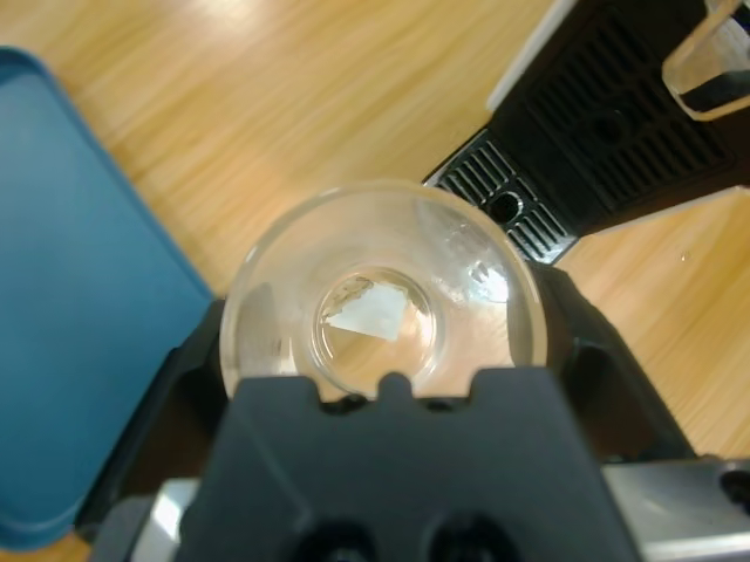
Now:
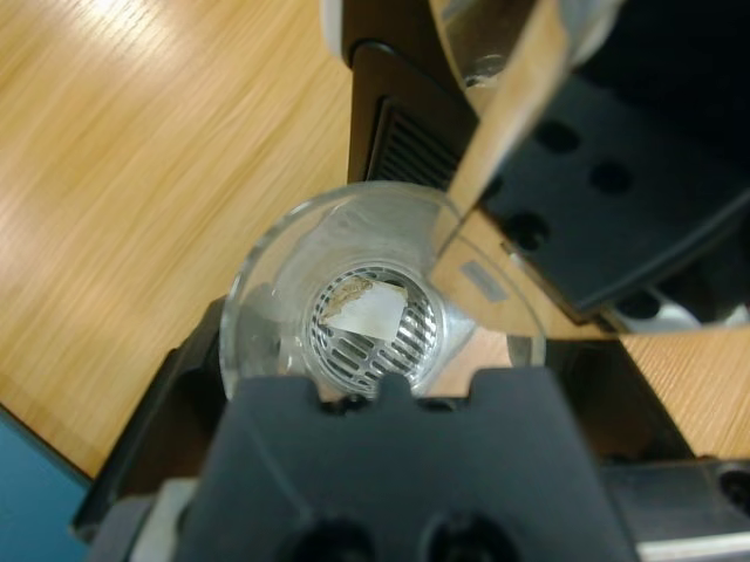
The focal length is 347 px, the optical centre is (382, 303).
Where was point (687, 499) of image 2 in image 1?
on the gripper
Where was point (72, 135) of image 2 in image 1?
[265, 31]
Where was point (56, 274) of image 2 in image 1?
[231, 138]
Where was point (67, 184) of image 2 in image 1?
[254, 69]
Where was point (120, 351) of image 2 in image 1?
[268, 213]
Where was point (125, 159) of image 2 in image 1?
[304, 61]
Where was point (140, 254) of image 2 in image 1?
[300, 139]
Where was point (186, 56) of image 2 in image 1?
out of view
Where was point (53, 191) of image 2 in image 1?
[241, 71]
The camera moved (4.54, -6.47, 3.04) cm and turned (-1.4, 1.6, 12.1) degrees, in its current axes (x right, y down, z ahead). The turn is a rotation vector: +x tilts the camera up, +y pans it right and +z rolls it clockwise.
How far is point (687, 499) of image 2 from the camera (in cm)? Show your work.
Same point in image 1: it moves with the camera, so can't triangulate
Estimated depth ≈ 4.6 cm
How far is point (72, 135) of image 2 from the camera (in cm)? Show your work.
Same point in image 1: (265, 31)
Lens distortion: too large to triangulate
Estimated depth ≈ 16.8 cm
